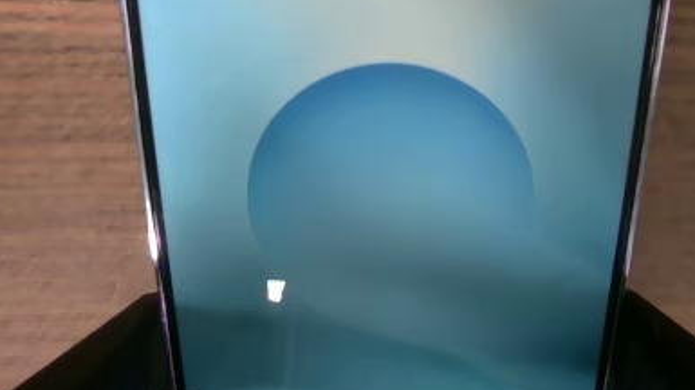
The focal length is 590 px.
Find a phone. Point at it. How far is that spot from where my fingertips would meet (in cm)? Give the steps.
Where the fingertips would meet: pixel (383, 325), depth ≈ 9.5 cm
Phone: pixel (394, 6), depth ≈ 7.8 cm
Forward = object depth - fingertip depth = 7.8 - 9.5 = -1.7 cm
Right of the fingertips ≈ 0.2 cm
Down from the fingertips ≈ -4.9 cm
Total distance = √(forward² + right² + down²) = √((-1.7)² + 0.2² + (-4.9)²) = 5.2 cm
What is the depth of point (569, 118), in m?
0.083
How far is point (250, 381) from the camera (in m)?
0.097
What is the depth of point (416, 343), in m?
0.094
